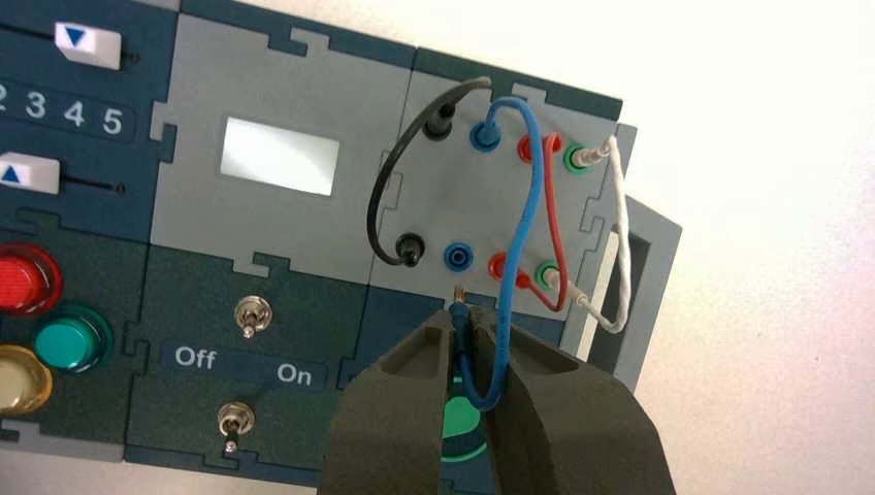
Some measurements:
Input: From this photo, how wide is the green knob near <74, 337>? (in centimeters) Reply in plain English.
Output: A grasp on the green knob near <74, 337> requires a jaw opening of about 2.7 cm.
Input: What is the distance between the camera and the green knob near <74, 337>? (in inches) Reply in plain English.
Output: The distance from the camera to the green knob near <74, 337> is 7.5 in.
